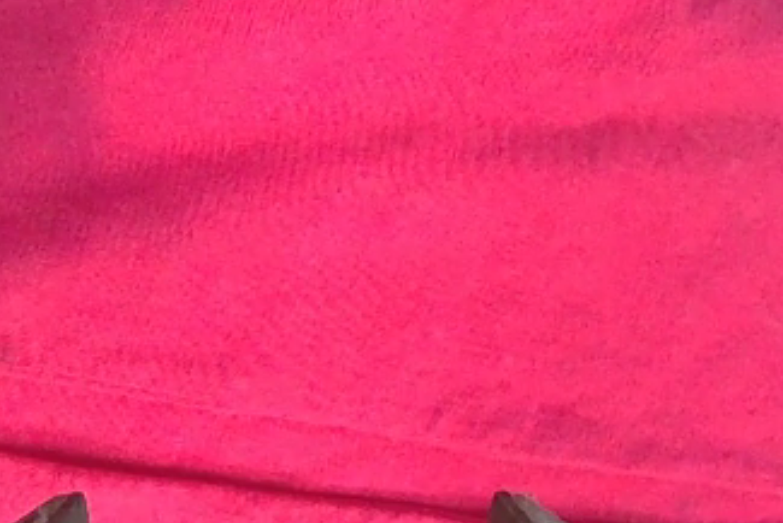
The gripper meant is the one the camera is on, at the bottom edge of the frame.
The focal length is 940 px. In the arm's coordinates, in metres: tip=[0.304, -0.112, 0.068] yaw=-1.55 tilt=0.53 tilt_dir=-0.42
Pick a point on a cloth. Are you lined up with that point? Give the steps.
Cloth: at (285, 189)
Spot straight below the gripper: (223, 380)
Gap right in the image ~ 0.013 m
Gap up in the image ~ 0.039 m
Image right, in the arm's axes = (cos(yaw), sin(yaw)) = (cos(-1.55), sin(-1.55)) = (0.021, -1.000)
Image up, in the arm's axes = (-sin(yaw), cos(yaw)) = (1.000, 0.021)
Move = gap right * image right + gap up * image up = 0.013 * (0.021, -1.000) + 0.039 * (1.000, 0.021) = (0.039, -0.012) m
Target = tip + move = (0.304, -0.112) + (0.039, -0.012) = (0.343, -0.124) m
Distance to move = sqrt(0.039**2 + (-0.012)**2) = 0.041 m
Lined up (within 0.02 m)? 0.041 >= 0.02, so no
